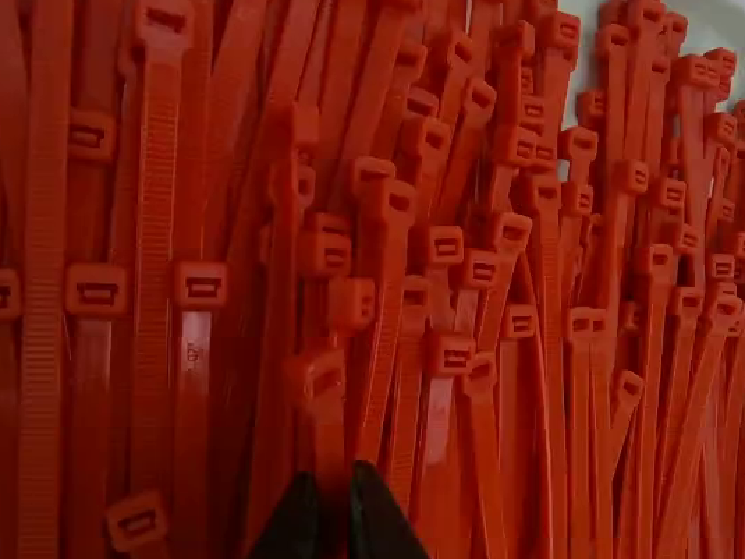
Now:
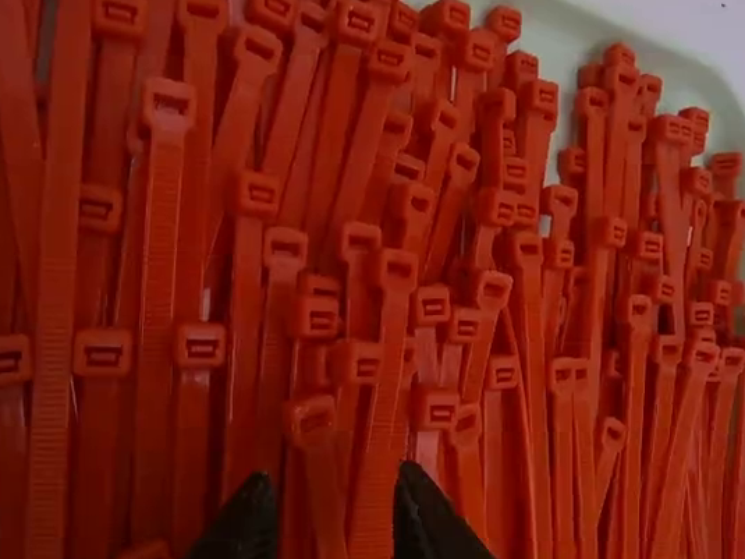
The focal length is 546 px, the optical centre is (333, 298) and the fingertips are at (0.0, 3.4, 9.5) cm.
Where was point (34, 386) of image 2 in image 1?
[23, 325]
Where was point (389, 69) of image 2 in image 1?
out of view
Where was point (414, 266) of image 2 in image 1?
[412, 201]
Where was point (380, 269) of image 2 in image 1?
[382, 202]
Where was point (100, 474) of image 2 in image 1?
[96, 419]
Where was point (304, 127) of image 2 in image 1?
[311, 55]
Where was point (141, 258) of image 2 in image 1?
[136, 188]
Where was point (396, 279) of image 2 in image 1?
[395, 212]
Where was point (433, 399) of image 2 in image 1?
[448, 343]
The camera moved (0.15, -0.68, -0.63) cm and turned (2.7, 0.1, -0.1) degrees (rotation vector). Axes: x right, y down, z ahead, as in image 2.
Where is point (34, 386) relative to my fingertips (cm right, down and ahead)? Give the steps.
Match in image 1: (23, 325)
Lens distortion: small
Without the rotation = (23, 325) rotated by (-2.7, -0.1, 0.1) degrees = (21, 350)
Disparity in y = 350 − 386 = -36 px
Pixels from centre = 350 − 298 = 52 px
Depth = (focal length × move down − pixels from centre × move ahead) / disparity = (546 × (-0.68) − 52 × (-0.63)) / (-36) = (-371.28 − (-32.76)) / (-36) = -338.52 / (-36) = 9.4 cm
Right of the camera = (x − centre x) × depth / focal length = (34 − 333) × 9.4 / 546 = -5.1 cm
Down from the camera = (y − centre y) × depth / focal length = (386 − 298) × 9.4 / 546 = 1.5 cm
From the fingertips = (right, down, depth) − fingertips = (-5.1, 1.5, 9.4) − (0.0, 3.4, 9.5) = (-5.1, -1.9, -0.1) cm
Between the fingers? no
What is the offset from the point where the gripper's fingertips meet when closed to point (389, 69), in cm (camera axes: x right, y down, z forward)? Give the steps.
Match in image 1: out of view, so can't triangulate
Depth by eye ≈ 12.1 cm
Right of the camera = (x − centre x) × depth / focal length = (389 − 333) × 12.1 / 546 = 1.2 cm
Down from the camera = (y − centre y) × depth / focal length = (69 − 298) × 12.1 / 546 = -5.1 cm
From the fingertips = (right, down, depth) − fingertips = (1.2, -5.1, 12.1) − (0.0, 3.4, 9.5) = (1.2, -8.5, 2.6) cm
Between the fingers? no
